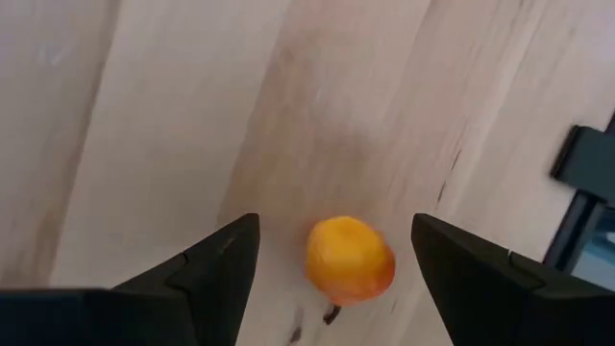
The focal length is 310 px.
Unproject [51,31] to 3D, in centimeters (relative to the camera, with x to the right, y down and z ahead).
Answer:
(-7.6, -4.2, 9.0)

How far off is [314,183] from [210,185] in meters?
0.038

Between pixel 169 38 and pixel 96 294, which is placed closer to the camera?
pixel 96 294

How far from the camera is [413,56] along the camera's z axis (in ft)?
0.391

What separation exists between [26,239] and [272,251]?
0.266ft

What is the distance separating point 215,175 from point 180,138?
0.056 ft

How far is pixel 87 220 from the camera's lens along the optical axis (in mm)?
103

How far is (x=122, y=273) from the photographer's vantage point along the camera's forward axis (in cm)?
11.0

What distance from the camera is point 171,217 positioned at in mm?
110

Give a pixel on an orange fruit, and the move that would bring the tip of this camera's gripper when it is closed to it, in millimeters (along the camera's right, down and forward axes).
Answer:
[350,259], offset (3, 8, -11)

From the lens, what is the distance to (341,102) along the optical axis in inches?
4.57

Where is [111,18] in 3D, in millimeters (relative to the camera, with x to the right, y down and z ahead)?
(-60, -47, 93)

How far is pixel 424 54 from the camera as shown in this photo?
4.72 inches

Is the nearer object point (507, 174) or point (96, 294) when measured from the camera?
point (96, 294)

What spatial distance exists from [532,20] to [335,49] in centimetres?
8.8

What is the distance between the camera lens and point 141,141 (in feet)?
0.335

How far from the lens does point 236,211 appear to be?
11.5 centimetres

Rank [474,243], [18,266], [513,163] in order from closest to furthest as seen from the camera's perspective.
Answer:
[474,243]
[18,266]
[513,163]
